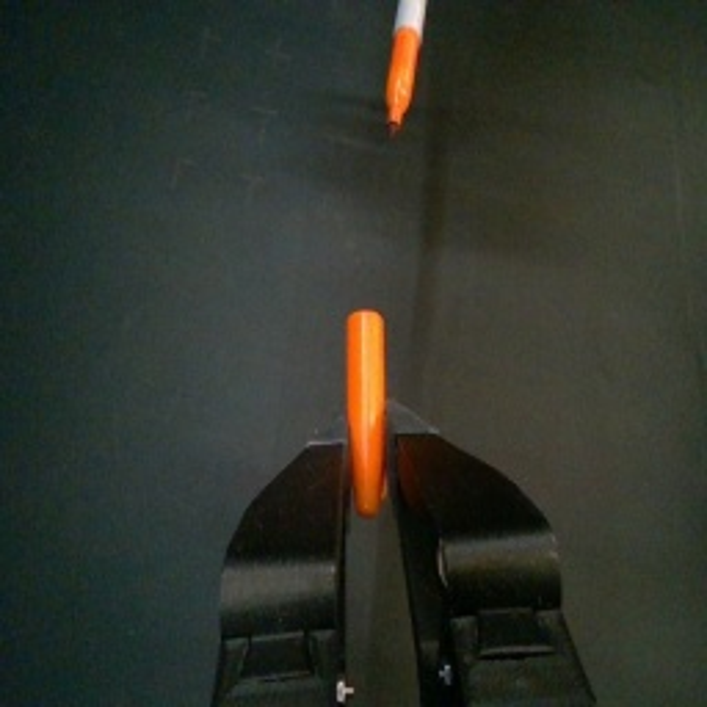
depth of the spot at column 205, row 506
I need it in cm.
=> That's 24.6 cm.
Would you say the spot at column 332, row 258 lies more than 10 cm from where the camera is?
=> yes
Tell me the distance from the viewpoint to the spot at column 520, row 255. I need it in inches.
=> 11.6 in from the camera.
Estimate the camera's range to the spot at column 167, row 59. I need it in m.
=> Maybe 0.303 m.
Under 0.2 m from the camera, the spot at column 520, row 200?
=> no
